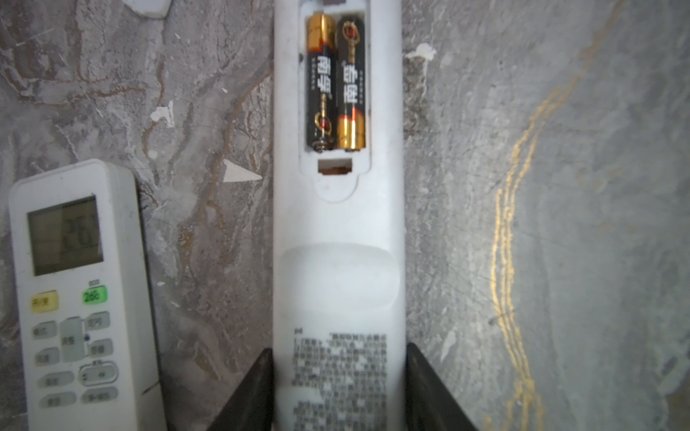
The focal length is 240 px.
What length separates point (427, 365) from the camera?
0.263 ft

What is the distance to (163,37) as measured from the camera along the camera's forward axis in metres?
0.12

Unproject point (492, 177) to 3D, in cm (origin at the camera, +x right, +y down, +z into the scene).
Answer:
(6.1, -1.6, 9.5)

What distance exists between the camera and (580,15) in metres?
0.09

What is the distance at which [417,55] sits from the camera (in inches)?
3.97

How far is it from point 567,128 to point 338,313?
0.353ft

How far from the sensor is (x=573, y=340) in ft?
0.29

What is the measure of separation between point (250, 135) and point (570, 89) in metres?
0.13

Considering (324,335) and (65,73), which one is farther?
(65,73)

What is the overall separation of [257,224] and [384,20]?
0.09 meters

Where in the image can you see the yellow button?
(44, 301)

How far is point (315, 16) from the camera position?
0.09 meters

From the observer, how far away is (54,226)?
106 mm

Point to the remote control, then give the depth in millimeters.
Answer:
(338, 260), 83 millimeters

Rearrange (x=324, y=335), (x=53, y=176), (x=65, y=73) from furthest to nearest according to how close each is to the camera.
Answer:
(x=65, y=73) → (x=53, y=176) → (x=324, y=335)

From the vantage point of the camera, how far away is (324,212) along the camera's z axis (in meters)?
0.08

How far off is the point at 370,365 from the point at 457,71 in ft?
0.36

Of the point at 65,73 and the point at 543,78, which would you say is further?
the point at 65,73

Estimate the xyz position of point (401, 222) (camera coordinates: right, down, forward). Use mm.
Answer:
(22, 0, 85)
